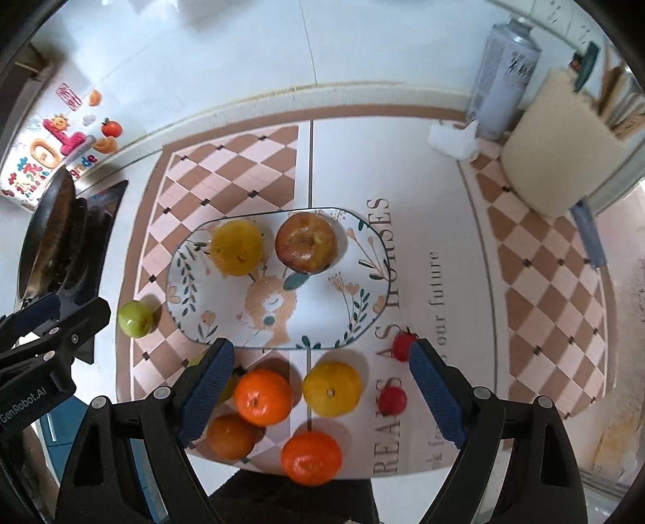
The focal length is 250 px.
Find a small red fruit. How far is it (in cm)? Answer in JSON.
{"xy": [393, 399], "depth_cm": 22.3}
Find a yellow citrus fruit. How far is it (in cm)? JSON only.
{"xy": [332, 386], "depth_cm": 20.6}
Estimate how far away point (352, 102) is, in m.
0.363
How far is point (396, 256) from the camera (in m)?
0.286
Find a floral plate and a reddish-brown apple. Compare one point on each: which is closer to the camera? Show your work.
Floral plate: pixel (274, 306), depth ≈ 28.1 cm
Reddish-brown apple: pixel (305, 241), depth ≈ 23.7 cm
Depths: 23.7 < 28.1
Closer: reddish-brown apple
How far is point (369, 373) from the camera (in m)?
0.254
